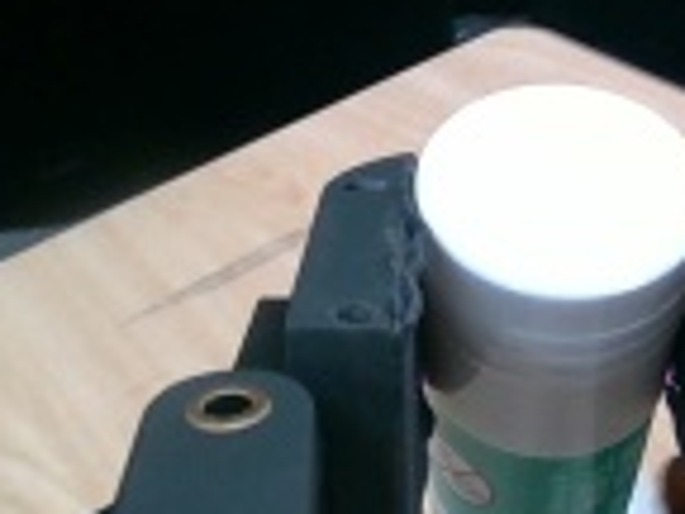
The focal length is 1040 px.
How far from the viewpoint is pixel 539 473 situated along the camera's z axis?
10.0cm

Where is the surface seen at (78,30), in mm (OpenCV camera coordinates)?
(-249, -218, 1011)

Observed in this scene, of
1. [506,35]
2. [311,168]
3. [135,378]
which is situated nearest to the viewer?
[135,378]

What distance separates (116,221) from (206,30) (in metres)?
0.692

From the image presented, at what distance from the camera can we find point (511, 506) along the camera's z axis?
109 millimetres

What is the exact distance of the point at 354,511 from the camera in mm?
81

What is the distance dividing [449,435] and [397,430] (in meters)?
0.026

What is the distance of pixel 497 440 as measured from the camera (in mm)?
96

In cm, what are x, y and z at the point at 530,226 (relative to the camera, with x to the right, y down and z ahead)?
(1.6, -0.3, 8.6)

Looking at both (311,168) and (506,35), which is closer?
(311,168)

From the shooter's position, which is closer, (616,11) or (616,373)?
(616,373)

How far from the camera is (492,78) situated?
20.90 inches

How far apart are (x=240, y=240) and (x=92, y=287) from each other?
62 mm

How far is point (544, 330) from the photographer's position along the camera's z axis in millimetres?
84

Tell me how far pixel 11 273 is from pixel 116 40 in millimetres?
648

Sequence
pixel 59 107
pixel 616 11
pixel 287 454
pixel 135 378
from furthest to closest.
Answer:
pixel 616 11
pixel 59 107
pixel 135 378
pixel 287 454

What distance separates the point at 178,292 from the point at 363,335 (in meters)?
0.353

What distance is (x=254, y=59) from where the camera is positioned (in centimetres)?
117.7

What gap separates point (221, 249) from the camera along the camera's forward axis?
44.1 centimetres

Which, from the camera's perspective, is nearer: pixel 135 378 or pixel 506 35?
pixel 135 378

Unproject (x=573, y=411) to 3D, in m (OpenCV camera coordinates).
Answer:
(0.021, 0.014, 0.092)

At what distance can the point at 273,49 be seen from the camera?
1192 millimetres

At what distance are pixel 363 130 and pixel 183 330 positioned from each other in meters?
0.149
